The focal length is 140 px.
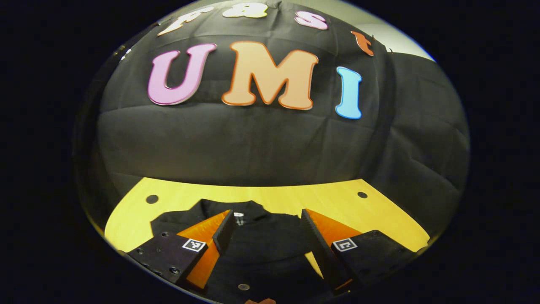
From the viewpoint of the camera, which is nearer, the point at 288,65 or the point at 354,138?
the point at 288,65

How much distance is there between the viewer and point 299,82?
0.42 meters

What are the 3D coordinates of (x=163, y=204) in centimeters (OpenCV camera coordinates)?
(-34.5, 18.9, 29.9)

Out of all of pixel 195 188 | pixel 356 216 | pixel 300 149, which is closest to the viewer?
pixel 356 216

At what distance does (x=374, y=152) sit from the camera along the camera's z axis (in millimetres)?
589

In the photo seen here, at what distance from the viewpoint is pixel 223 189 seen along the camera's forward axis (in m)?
0.46

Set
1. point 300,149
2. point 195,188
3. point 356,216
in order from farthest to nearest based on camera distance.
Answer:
point 300,149 → point 195,188 → point 356,216

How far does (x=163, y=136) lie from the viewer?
1.256ft

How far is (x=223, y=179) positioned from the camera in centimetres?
49.8

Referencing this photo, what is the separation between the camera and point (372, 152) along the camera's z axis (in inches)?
23.10

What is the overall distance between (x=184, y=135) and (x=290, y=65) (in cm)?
48.1

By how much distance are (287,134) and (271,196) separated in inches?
10.40

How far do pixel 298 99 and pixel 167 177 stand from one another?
634mm

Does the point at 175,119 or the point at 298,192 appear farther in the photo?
the point at 298,192

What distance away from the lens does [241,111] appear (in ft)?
1.39

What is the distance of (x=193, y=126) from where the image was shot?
40.3cm

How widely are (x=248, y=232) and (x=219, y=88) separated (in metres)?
0.50

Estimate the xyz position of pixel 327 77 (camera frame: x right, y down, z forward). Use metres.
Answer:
(0.227, -0.344, 0.418)

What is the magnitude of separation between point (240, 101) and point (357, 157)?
2.006ft

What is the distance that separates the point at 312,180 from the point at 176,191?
0.57 metres

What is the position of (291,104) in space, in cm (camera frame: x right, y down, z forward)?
(7.5, -20.0, 44.7)

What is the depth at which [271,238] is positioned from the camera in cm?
25.7

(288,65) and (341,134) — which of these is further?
(341,134)
